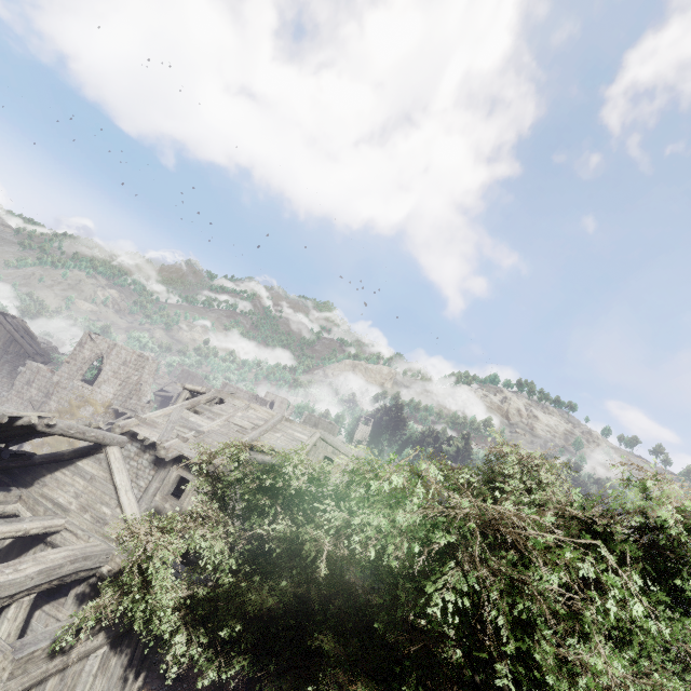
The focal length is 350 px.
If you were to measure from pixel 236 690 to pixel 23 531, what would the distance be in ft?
28.2

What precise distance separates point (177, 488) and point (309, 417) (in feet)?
102

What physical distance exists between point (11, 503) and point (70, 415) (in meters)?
21.3

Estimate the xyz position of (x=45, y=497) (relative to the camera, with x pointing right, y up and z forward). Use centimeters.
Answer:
(-1027, -520, 1184)

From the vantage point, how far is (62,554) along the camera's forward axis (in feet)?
30.8

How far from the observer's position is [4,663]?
20.5 feet

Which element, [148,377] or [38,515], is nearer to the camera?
[38,515]

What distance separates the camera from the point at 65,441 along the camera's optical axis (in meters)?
28.5

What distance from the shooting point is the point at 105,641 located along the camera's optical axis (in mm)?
8070

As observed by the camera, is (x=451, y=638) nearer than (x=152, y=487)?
Yes

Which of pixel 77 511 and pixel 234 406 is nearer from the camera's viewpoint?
pixel 77 511

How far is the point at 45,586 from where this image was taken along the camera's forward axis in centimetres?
906

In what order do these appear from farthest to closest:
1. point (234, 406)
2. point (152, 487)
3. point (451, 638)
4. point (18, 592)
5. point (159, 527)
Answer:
point (234, 406), point (152, 487), point (18, 592), point (159, 527), point (451, 638)

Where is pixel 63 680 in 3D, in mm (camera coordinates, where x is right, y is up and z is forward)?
(-5995, -7118, 7336)

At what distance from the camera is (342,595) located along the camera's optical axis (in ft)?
23.8

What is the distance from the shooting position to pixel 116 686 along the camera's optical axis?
8984mm

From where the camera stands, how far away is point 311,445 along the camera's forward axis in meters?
18.1

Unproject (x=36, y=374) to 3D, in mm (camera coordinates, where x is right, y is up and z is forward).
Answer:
(-28790, -2663, 32156)

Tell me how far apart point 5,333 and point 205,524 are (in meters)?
43.0

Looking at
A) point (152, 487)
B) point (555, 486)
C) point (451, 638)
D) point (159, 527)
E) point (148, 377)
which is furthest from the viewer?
point (148, 377)

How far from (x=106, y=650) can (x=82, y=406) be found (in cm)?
2683

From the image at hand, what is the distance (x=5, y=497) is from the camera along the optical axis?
37.2ft

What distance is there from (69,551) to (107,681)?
11.0ft
